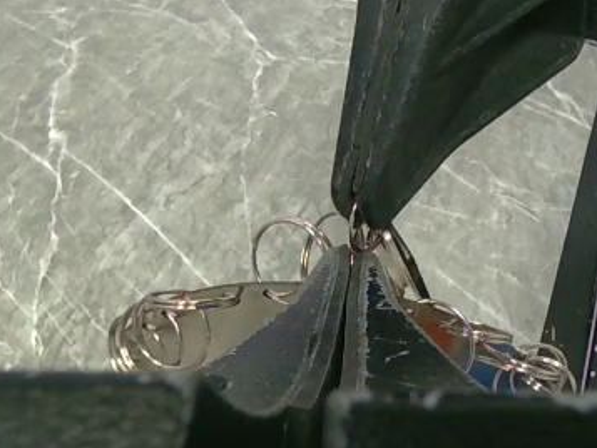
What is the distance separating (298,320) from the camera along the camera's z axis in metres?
0.103

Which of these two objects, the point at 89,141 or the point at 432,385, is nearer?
the point at 432,385

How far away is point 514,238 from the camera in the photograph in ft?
1.648

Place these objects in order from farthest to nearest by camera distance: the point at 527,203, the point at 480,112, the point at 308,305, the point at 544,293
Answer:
the point at 527,203
the point at 544,293
the point at 480,112
the point at 308,305

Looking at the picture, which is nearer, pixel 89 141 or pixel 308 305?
pixel 308 305

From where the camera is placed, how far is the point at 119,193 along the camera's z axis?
0.542 metres

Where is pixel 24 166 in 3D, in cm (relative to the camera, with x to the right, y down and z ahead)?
(-22.2, -4.8, 56.3)

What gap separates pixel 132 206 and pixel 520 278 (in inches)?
11.98

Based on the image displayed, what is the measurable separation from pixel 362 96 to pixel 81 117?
517 millimetres

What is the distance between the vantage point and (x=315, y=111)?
23.88 inches

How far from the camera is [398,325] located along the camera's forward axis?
10.0 cm

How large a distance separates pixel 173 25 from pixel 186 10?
0.032m

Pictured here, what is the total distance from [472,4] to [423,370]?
0.277ft

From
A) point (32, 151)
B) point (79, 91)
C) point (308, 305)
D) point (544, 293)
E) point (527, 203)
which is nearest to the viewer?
point (308, 305)

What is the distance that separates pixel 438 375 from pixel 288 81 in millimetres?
580

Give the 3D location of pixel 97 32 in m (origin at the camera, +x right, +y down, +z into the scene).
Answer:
(-0.205, -0.198, 0.692)

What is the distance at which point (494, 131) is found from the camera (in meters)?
0.587

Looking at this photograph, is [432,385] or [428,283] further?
[428,283]

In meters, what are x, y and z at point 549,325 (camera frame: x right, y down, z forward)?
(0.179, 0.073, 0.453)

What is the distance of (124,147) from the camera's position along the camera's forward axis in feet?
1.889

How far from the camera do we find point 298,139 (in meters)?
0.580

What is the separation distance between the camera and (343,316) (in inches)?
4.22

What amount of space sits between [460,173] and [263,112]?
0.618 ft
